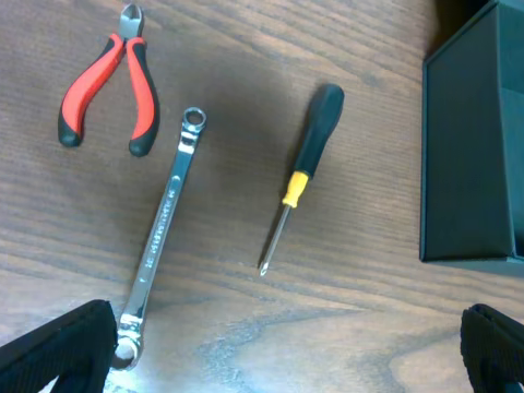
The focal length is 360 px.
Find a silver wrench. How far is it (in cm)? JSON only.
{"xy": [130, 328], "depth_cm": 20.4}
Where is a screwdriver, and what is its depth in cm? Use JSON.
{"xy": [326, 102], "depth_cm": 26.0}
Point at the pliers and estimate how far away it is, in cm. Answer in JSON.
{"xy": [88, 82], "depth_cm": 22.2}
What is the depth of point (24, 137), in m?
0.214
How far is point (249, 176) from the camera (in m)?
0.249
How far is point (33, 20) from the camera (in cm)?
23.0
